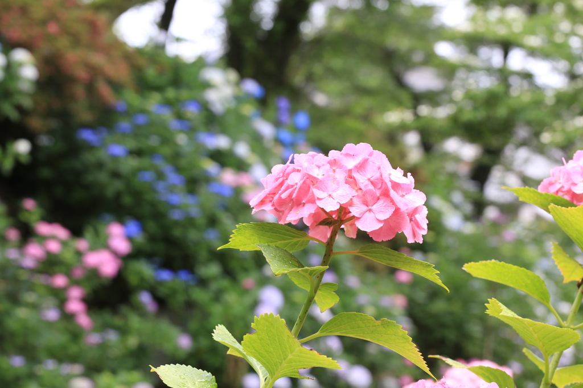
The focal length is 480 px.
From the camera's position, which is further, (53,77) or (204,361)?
(53,77)

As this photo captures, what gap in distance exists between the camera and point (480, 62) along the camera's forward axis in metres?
6.95

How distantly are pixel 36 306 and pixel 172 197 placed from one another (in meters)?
0.96

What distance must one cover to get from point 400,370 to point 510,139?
7.86 feet

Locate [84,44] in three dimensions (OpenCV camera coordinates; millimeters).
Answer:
(-1363, -984, 3139)

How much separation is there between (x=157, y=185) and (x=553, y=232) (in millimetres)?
3201

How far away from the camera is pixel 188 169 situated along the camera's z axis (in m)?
3.26

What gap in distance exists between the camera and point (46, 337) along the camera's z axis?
211 centimetres

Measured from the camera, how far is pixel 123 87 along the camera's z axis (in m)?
3.60

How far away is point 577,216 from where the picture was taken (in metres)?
0.48

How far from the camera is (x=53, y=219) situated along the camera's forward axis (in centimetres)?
321

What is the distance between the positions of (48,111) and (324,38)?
11.0ft

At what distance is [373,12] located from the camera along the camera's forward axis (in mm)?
5227

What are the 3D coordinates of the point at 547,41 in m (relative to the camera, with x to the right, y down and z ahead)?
(2.62, -1.56, 4.86)

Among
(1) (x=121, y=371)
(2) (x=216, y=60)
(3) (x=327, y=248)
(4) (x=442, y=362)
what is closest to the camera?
(3) (x=327, y=248)

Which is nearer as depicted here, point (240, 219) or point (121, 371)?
point (121, 371)

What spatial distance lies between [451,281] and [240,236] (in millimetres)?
3361

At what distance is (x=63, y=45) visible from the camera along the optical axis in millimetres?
2908

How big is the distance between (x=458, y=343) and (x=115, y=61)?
319 centimetres

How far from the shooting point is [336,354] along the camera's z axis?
240 cm

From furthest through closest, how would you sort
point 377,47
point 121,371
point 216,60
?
point 377,47, point 216,60, point 121,371

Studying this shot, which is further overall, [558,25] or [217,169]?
[558,25]

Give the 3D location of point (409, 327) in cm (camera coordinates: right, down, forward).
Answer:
(68, 77, 273)
